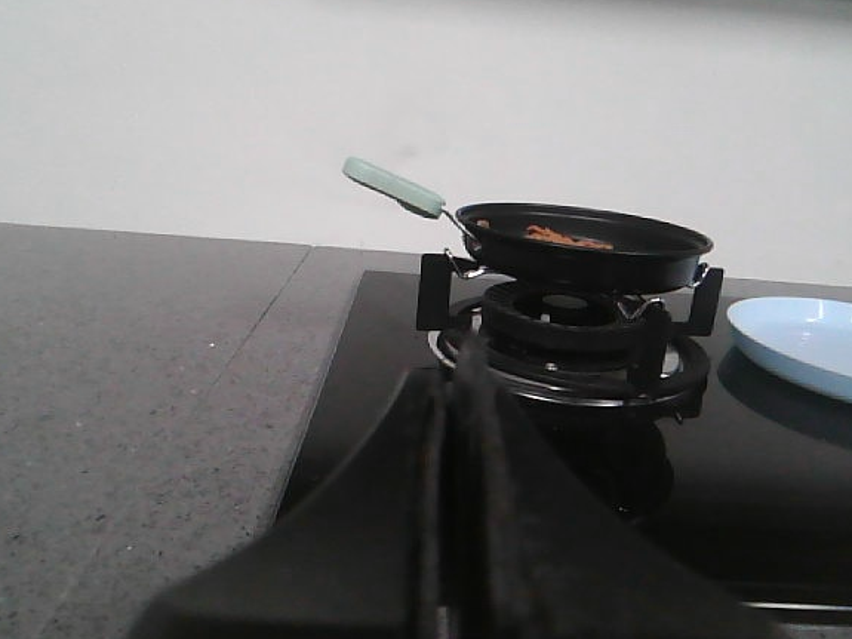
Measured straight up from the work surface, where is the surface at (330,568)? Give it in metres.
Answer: 0.136
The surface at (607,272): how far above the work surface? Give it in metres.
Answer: 0.077
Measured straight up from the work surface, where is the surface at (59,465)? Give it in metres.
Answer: 0.000
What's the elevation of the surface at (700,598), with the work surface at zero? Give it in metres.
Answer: 0.138
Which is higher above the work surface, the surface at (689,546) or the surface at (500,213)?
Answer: surface at (500,213)
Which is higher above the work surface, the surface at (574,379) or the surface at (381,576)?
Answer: surface at (381,576)
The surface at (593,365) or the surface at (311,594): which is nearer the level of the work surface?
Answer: surface at (593,365)
